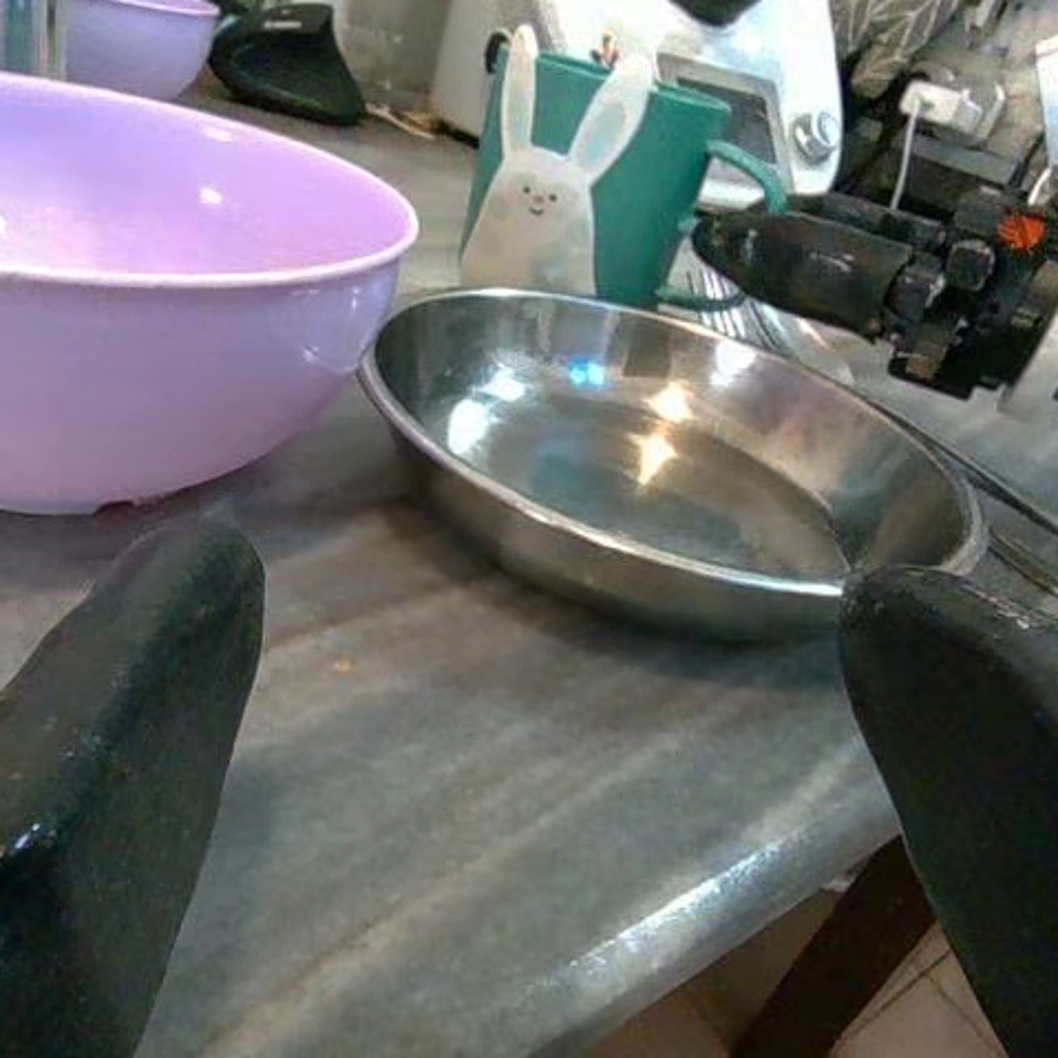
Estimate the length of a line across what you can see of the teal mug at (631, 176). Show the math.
Actual span ~ 7.0 cm
Endpoints: (607, 300), (652, 70)
Span in the image = sqrt((652 - 607)**2 + (300 - 70)**2) = 234 px
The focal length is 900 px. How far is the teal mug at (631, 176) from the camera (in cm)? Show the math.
Depth = focal length * actual span / span in the image = 900 * 7.0 / 234 = 26.9 cm
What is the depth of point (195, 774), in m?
0.079
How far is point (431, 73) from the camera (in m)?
0.741
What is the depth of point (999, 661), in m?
0.075
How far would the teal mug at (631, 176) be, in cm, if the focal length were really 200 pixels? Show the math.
Depth = focal length * actual span / span in the image = 200 * 7.0 / 234 = 6.0 cm
